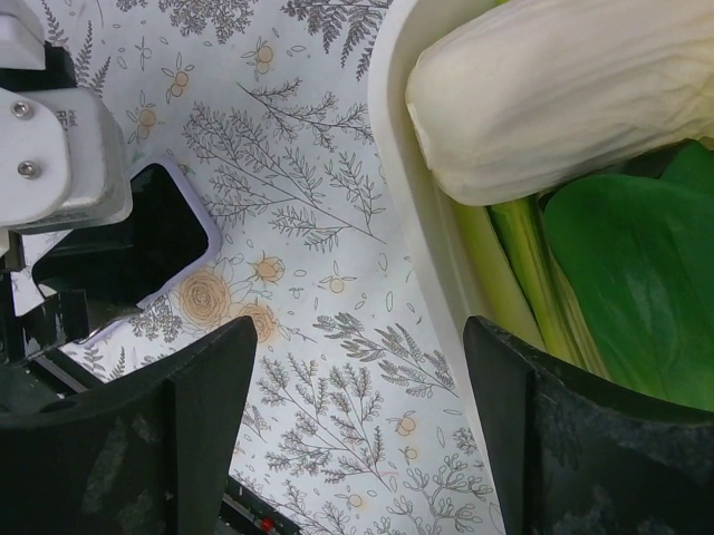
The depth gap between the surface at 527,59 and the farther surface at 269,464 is 16cm.
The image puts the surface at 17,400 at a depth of 36cm.
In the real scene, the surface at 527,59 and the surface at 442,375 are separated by 18cm, point to point.
